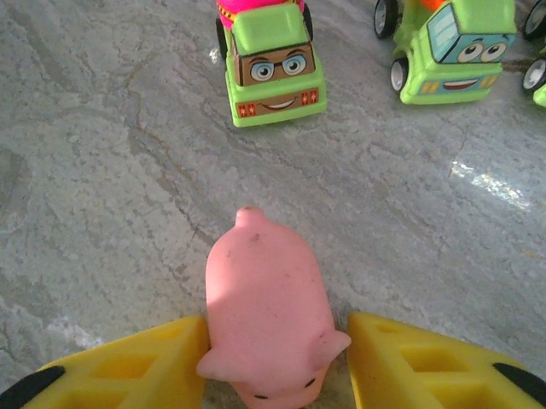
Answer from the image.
Prompt: What's the as-the-crow-flies distance from the orange-topped truck at [452, 47] to the pink pig at [264, 290]? Give it in centimetres. No need to be exact. Digits only.
Response: 8

Prompt: Measure the magenta-topped truck at [269, 64] to point [137, 243], straight line. Give it in centimetres. No need to be exact. Digits only.
Response: 7

Prompt: What is the depth value of the magenta-topped truck at [269, 64]? Give it in centimetres. No need to be exact. Digits only.
Response: 9

Prompt: Estimate the true distance between point [80, 239] and point [386, 218]. Give it in centimetres. No need to be exact. Digits only.
Response: 10

Prompt: Can you measure point [274, 397] to point [187, 299]? Give it in centimetres. No need to be exact. Digits only.
Response: 4

Prompt: Does the camera see point [203, 278] at a greater distance than point [274, 397]? Reply YES or NO.
Response: YES

